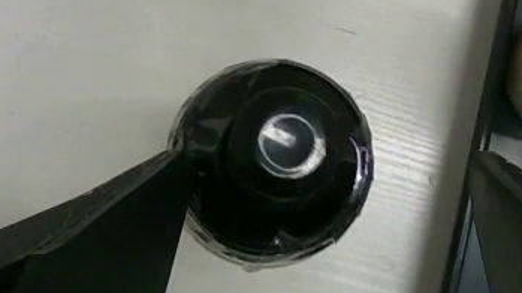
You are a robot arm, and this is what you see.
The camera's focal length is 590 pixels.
Operator: so is the black-capped bottle located at [274, 157] left of the tool tip or what
Return a boolean.
Robot: True
